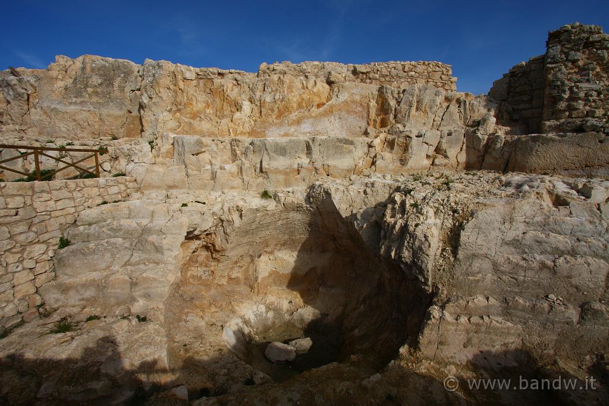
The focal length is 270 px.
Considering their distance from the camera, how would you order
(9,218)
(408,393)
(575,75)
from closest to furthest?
1. (408,393)
2. (9,218)
3. (575,75)

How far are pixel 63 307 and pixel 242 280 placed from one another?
3908 millimetres

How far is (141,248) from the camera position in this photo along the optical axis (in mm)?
6016

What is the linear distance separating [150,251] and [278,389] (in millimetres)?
3933

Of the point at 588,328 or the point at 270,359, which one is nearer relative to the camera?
the point at 588,328

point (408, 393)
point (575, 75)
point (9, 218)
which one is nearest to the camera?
point (408, 393)

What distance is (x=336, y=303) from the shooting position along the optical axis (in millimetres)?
7832

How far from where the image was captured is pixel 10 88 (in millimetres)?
7703

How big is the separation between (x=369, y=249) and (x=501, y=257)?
99.1 inches

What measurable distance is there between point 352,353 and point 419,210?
3.59 meters

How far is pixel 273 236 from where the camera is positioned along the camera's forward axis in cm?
776

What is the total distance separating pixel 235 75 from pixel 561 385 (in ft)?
33.8

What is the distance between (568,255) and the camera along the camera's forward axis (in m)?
4.58

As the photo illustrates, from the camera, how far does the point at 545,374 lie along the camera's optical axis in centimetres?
437

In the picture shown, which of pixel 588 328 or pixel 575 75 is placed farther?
pixel 575 75

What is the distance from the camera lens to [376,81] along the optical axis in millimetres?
8789

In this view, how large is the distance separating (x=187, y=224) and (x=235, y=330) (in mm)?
2850

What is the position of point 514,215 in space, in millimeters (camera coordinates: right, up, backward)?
(3882, -225, -4957)

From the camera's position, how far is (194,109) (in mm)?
8492

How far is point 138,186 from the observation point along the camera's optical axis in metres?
7.11

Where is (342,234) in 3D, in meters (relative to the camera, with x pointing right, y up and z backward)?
(1.06, -0.88, -7.53)

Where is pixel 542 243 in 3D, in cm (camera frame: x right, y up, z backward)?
(418, -71, -471)

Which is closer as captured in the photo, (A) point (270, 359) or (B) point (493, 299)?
(B) point (493, 299)
